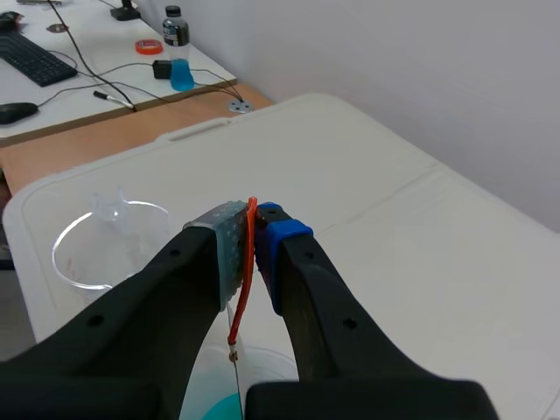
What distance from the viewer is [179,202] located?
43.1 cm

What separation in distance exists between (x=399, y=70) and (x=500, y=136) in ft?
0.734

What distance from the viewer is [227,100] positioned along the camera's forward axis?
3.346ft

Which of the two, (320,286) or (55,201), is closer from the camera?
(320,286)

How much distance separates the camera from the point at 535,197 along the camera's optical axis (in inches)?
21.95

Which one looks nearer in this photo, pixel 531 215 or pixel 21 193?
pixel 21 193

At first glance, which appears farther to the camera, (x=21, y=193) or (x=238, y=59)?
(x=238, y=59)

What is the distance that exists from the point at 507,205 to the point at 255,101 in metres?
0.747

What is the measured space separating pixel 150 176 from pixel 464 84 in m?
0.525

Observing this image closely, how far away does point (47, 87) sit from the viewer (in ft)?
3.156

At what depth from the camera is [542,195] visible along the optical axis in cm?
54.9

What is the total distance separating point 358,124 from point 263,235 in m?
0.524

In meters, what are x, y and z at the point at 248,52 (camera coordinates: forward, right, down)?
(1.024, -0.111, -0.468)

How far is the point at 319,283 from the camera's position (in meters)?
0.077

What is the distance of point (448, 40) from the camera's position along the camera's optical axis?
1.854 ft

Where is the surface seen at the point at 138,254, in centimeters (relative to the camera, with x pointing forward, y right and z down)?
(37.1, -15.9, 5.0)

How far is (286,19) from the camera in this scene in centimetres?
83.9

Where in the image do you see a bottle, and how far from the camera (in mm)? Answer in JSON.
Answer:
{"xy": [178, 52], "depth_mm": 957}
